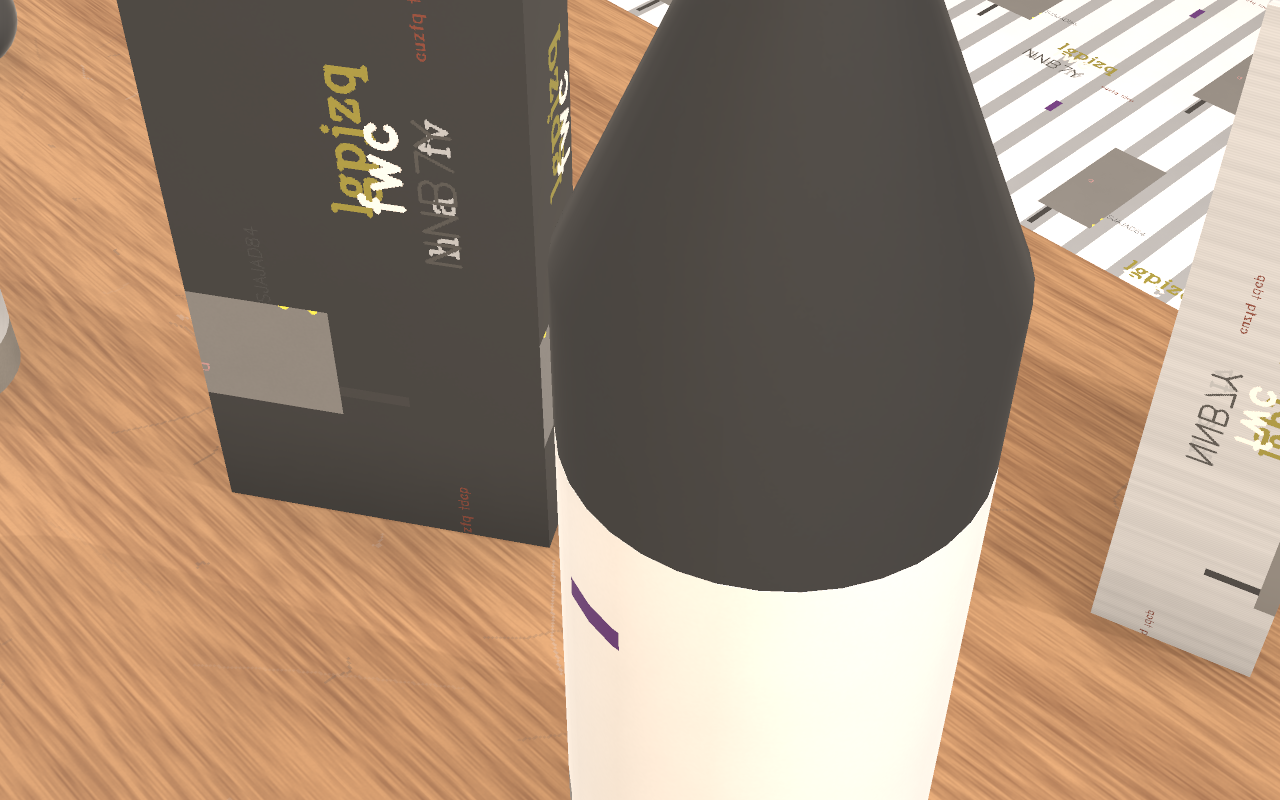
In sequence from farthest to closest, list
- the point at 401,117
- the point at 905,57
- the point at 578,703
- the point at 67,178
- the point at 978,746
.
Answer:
the point at 67,178 → the point at 978,746 → the point at 401,117 → the point at 578,703 → the point at 905,57

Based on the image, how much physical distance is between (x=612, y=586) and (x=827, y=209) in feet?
0.27

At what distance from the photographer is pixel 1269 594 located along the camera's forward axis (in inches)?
16.32

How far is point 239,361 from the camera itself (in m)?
0.44

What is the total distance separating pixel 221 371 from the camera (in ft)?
1.47

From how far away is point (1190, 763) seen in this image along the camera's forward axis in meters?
0.42

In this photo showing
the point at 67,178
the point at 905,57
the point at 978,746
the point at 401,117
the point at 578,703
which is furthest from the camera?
the point at 67,178

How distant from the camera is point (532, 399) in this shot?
1.407 feet

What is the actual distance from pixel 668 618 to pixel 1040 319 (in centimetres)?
30.1

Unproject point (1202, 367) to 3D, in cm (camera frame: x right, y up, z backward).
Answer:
(12.9, 0.7, -38.4)

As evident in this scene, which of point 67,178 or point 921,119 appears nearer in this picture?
point 921,119

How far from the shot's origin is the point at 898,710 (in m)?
0.29

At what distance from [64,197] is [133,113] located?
2.12 inches

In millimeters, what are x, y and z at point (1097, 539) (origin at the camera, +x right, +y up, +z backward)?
(128, -39, -471)

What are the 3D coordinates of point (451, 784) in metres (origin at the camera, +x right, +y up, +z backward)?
(-0.046, -0.094, -0.411)

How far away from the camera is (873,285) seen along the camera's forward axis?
0.756 feet

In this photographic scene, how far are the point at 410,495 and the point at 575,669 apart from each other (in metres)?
0.16

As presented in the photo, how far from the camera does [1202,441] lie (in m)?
0.40

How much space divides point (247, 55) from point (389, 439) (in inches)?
4.63

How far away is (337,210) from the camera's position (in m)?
0.40

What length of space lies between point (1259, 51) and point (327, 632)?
26.9 centimetres

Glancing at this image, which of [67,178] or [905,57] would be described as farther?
[67,178]
